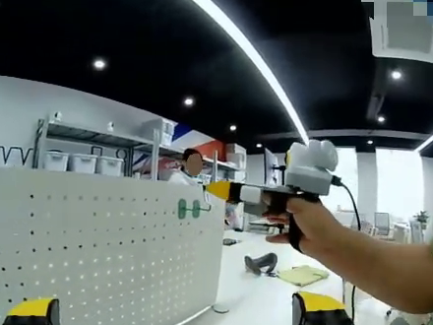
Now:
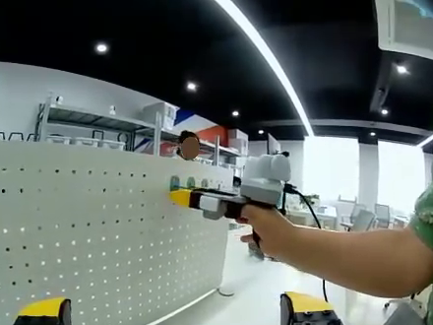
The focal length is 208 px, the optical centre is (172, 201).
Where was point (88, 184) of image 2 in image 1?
[79, 208]
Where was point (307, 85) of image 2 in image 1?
[303, 96]
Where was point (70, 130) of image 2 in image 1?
[69, 146]
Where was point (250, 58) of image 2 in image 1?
[246, 72]
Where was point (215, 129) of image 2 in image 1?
[212, 144]
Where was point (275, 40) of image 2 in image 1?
[270, 53]
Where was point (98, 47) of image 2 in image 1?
[96, 63]
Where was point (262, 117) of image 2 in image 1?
[259, 131]
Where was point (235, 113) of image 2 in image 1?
[233, 128]
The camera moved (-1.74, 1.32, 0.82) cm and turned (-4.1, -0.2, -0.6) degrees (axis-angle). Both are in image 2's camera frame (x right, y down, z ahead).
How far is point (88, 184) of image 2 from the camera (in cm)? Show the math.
In image 1: (79, 208)
Lens distortion: too large to triangulate
Estimated depth ≈ 28.9 cm
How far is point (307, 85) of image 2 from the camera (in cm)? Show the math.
In image 1: (303, 96)
Lens distortion: too large to triangulate
Estimated depth ≈ 263.9 cm
